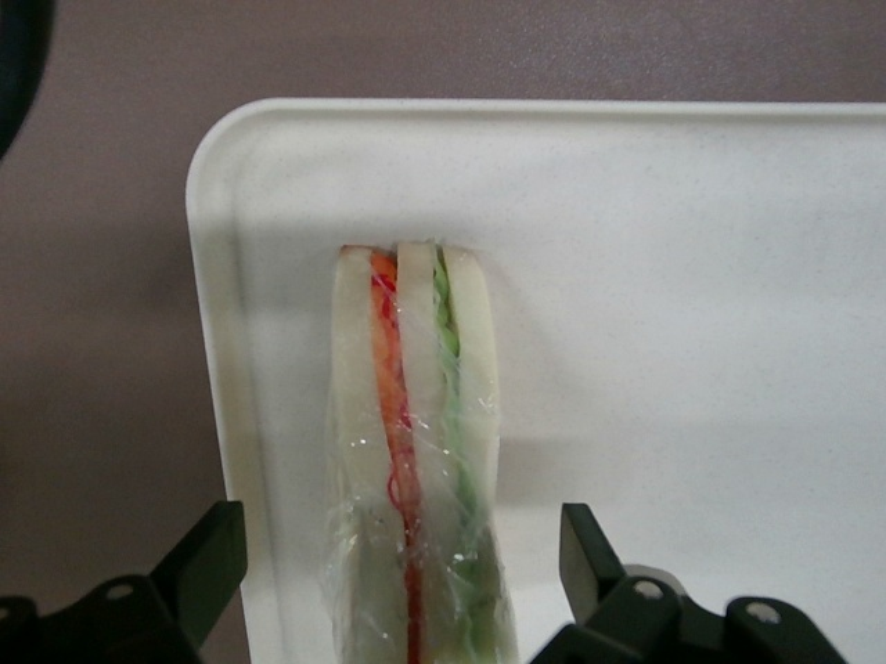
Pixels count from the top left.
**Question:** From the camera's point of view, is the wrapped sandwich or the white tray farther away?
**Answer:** white tray

